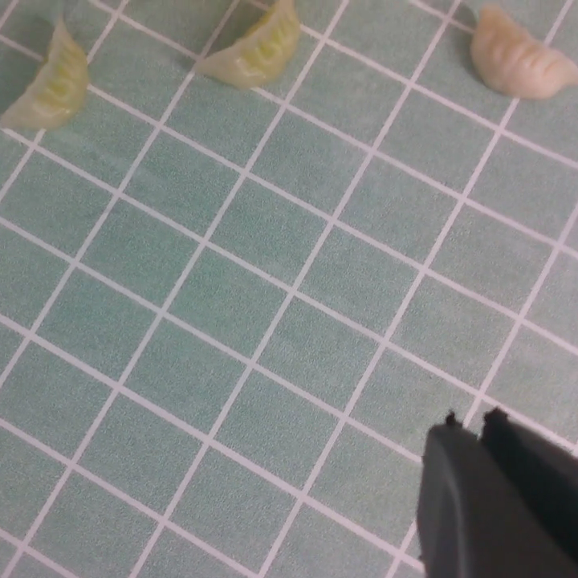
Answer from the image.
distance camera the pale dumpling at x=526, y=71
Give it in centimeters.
34 centimetres
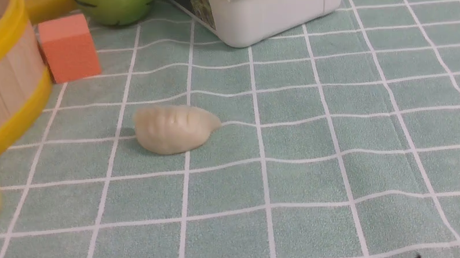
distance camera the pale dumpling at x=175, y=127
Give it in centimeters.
33 centimetres
